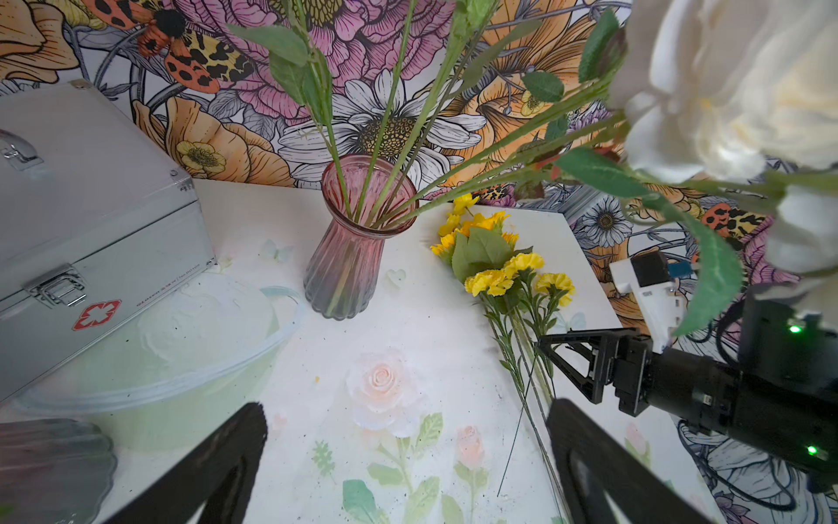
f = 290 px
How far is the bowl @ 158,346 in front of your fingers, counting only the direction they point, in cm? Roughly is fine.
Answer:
20 centimetres
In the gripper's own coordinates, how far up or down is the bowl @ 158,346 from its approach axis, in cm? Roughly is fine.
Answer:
down by 16 centimetres
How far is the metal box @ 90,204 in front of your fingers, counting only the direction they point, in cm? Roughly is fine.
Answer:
18 centimetres
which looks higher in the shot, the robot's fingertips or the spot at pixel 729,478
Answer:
the robot's fingertips
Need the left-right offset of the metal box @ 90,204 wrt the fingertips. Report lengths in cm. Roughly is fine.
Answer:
left by 27 centimetres
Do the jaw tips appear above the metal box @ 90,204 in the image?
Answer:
no
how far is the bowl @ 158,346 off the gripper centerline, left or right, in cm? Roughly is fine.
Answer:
left by 30 centimetres
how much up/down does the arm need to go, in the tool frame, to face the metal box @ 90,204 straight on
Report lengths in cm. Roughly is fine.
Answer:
up by 1 centimetre
